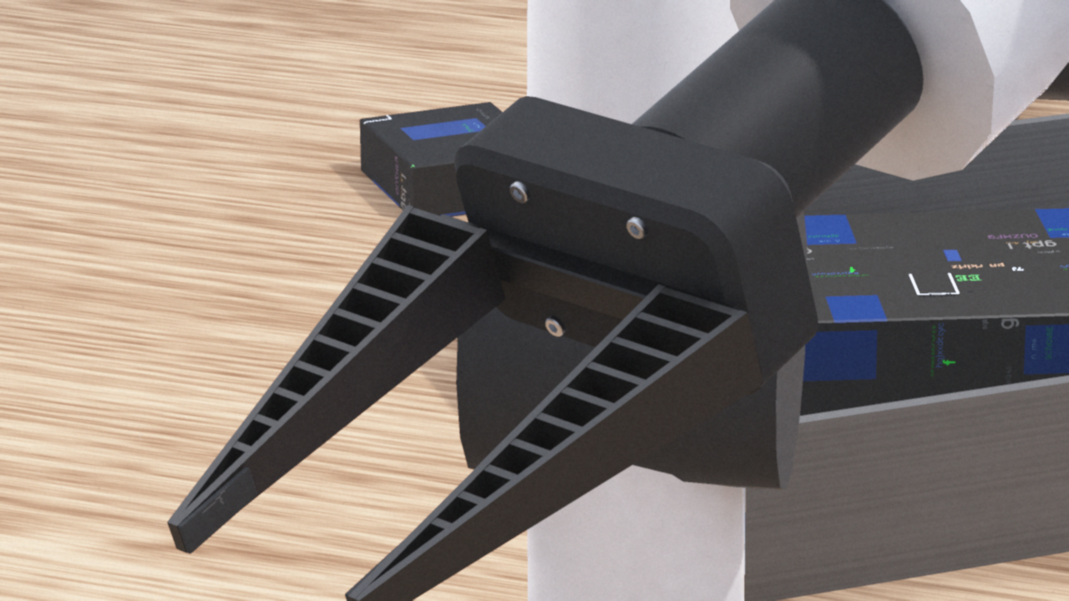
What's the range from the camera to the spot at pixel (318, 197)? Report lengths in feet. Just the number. 6.4
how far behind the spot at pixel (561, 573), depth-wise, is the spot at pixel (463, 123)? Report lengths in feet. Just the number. 2.1
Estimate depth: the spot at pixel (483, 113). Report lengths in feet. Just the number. 6.5
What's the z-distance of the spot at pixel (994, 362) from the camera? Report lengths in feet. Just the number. 5.3
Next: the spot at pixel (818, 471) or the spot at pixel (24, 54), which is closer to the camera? spot at pixel (818, 471)
